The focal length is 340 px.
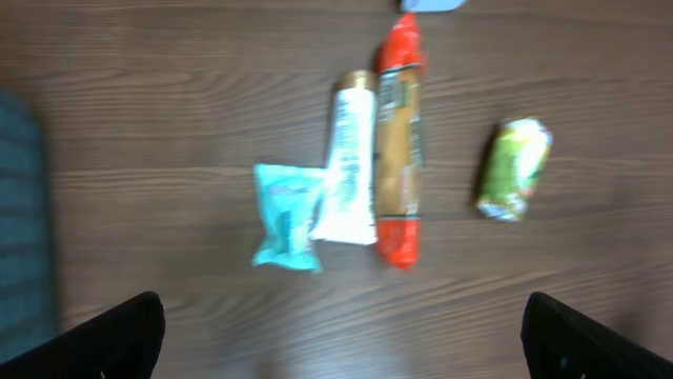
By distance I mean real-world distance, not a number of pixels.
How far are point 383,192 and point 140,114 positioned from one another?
0.318 meters

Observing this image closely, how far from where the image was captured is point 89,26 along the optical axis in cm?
42.3

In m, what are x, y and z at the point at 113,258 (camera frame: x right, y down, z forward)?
(-0.272, 0.082, 0.409)

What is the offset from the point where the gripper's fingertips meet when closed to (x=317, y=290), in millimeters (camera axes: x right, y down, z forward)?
(-26, 95, 346)

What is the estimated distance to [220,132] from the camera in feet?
1.433

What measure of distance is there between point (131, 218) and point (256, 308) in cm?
18.9

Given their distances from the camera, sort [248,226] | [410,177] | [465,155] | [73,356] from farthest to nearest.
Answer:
[465,155] → [248,226] → [410,177] → [73,356]

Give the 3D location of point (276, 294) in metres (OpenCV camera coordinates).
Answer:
(-0.079, 0.132, 0.434)

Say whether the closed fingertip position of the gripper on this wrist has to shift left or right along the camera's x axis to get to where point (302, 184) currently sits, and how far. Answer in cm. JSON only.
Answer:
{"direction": "left", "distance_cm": 4.3}

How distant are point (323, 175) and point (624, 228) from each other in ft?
1.517

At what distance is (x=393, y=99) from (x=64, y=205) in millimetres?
417

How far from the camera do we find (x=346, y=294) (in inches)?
17.55

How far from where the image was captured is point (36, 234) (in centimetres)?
35.9

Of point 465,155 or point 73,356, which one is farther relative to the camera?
point 465,155

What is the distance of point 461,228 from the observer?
473mm

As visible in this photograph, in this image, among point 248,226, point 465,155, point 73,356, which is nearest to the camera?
point 73,356

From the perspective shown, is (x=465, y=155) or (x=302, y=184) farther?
(x=465, y=155)

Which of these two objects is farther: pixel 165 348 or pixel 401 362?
pixel 401 362

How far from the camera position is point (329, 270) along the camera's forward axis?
0.445 meters

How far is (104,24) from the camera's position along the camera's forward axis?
426mm

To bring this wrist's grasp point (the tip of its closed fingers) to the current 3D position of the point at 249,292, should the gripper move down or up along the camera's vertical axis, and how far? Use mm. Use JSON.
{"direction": "down", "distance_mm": 94}

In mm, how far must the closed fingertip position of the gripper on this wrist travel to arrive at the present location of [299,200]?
325

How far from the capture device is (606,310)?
1.630ft

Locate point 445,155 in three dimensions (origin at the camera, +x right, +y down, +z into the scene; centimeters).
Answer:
(15.0, -4.9, 47.7)

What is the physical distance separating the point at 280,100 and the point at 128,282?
29.3 cm

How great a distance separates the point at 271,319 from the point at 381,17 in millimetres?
433

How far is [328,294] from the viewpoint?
0.443 meters
